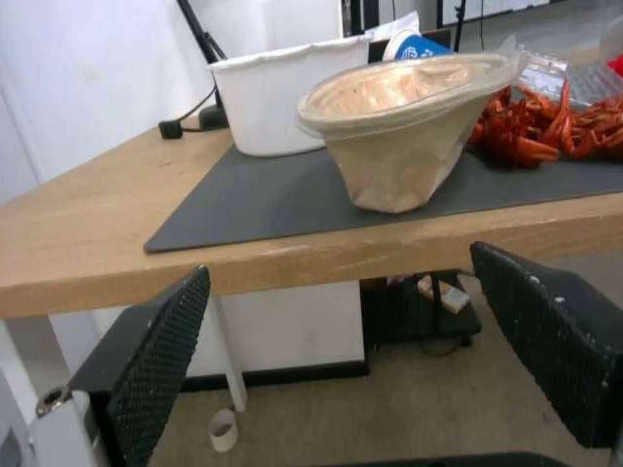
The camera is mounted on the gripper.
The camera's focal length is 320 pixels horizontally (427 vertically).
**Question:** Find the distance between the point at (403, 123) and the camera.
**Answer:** 16.2 centimetres.

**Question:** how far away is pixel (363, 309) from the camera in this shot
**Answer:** 120.4 centimetres.

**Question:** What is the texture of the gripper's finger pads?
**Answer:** The black finger pads have a fine grid of small raised bumps.

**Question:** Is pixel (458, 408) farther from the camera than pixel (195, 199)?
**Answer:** Yep.

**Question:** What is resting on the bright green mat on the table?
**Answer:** The mat is dark grey, not green.

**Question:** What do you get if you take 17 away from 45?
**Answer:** 28

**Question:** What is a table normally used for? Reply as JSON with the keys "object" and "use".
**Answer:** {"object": "table", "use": "holding things at a convenient height for working or eating"}

